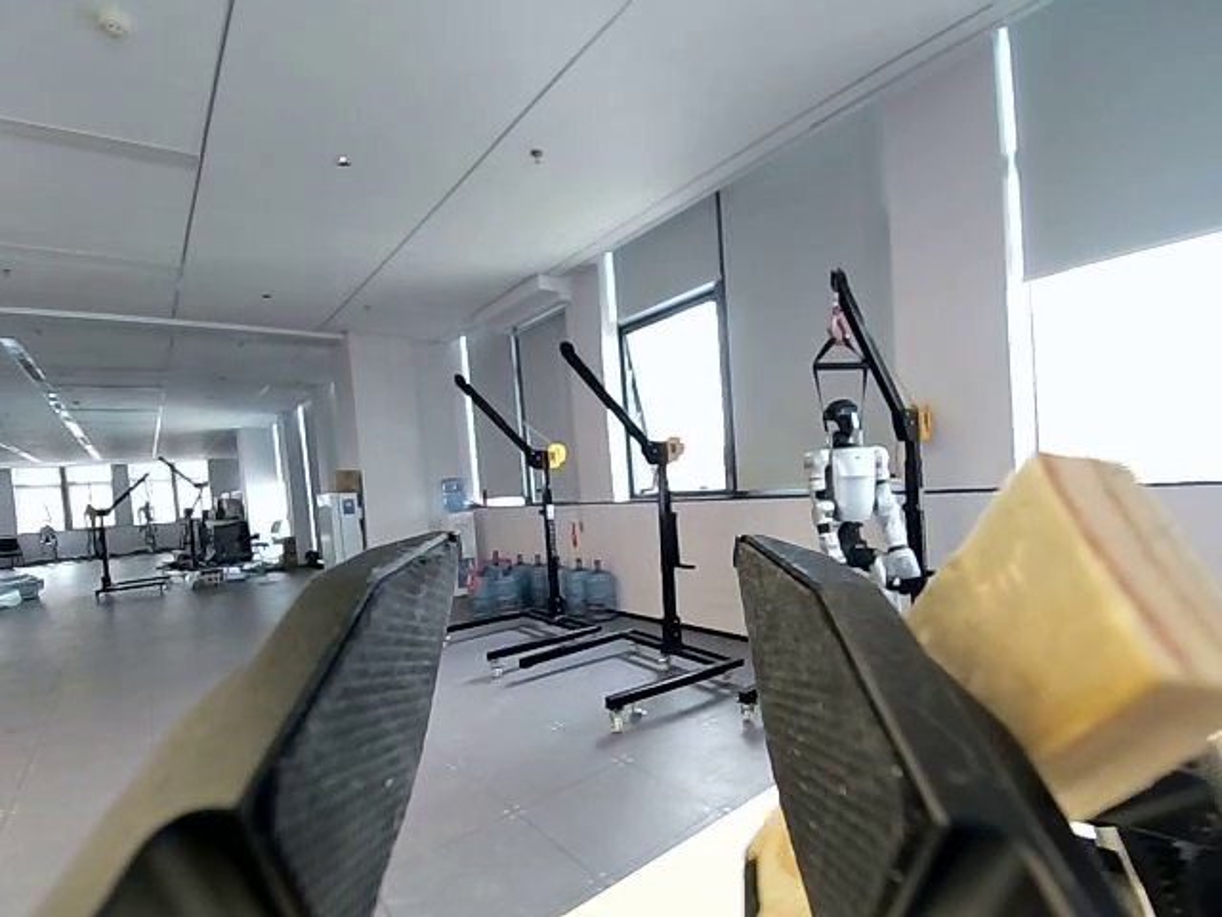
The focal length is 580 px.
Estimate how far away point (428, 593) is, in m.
0.087
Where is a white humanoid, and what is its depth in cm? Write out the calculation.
Position in the image: (846, 472)
Edges: (811, 508), (890, 487)
Apparent span = sqrt((890 - 811)^2 + (508 - 487)^2) = 82 px
Physical span: about 28.9 cm
Distance from the camera = focal length * physical span / apparent span = 580 * 28.9 / 82 = 204.4 cm
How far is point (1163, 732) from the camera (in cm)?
6.5
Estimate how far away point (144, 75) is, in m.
2.117
